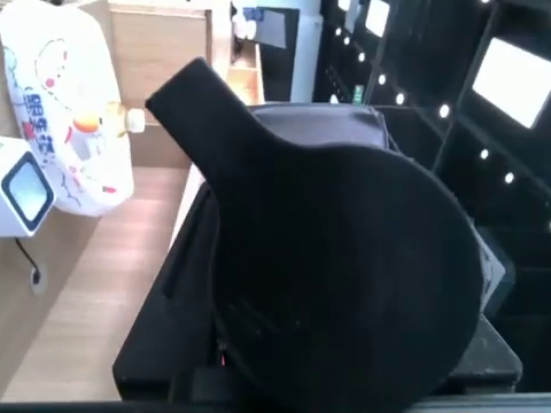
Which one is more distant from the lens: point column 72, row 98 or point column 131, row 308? point column 131, row 308
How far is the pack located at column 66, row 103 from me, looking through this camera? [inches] 21.5 inches
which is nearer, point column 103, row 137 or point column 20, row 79 point column 20, row 79
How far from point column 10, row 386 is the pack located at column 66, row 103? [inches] 17.1 inches
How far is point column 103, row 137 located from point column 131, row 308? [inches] 12.5 inches
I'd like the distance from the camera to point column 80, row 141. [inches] 23.1 inches
